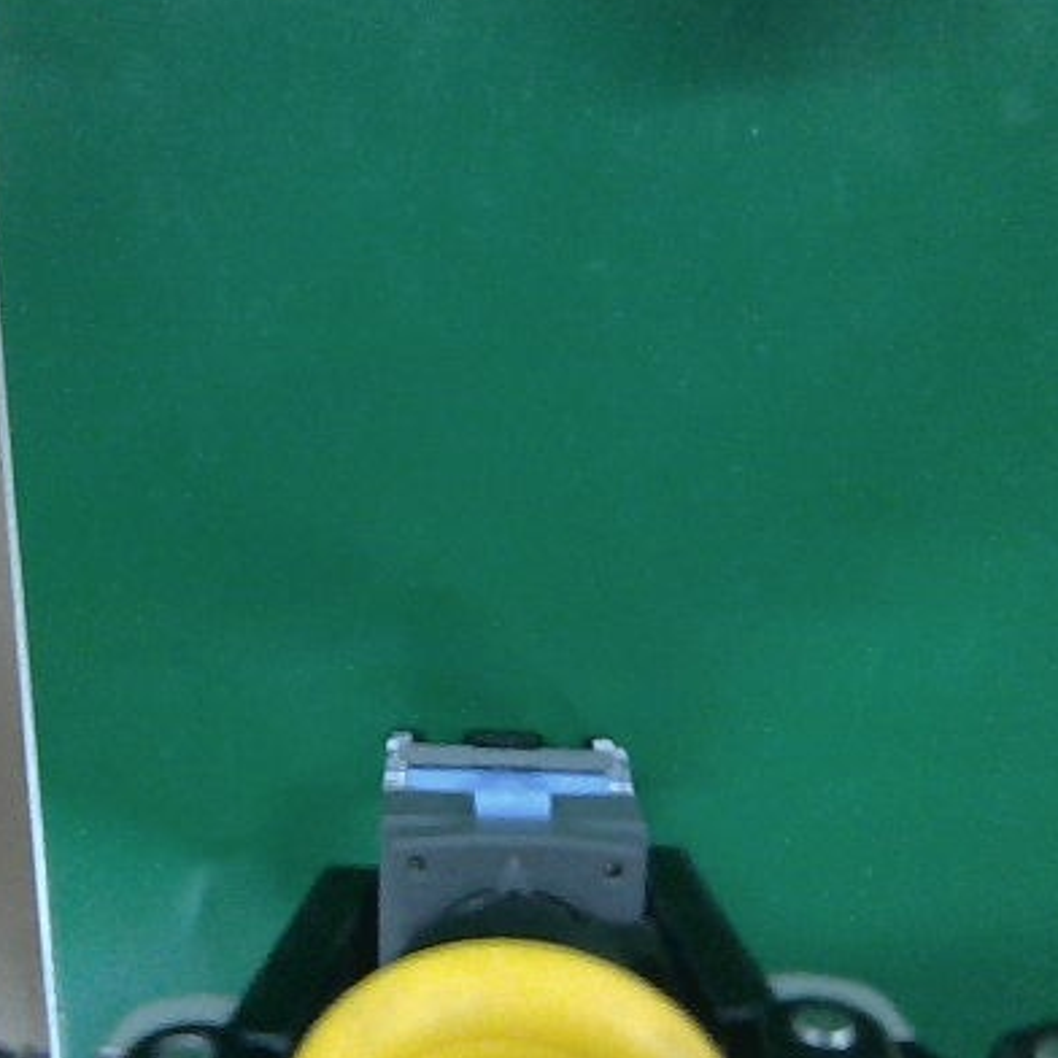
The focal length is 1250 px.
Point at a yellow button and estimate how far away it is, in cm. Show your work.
Position in the image: (489, 1029)
Opposite edges: (309, 1031), (703, 1031)
Apparent size = 703 - 309 = 394 px
Physical size ≈ 3.4 cm
Depth = focal length * physical size / apparent size = 1250 * 3.4 / 394 = 10.8 cm
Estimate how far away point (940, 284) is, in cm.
15.7
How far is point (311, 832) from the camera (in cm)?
16.2
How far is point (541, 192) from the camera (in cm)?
15.3
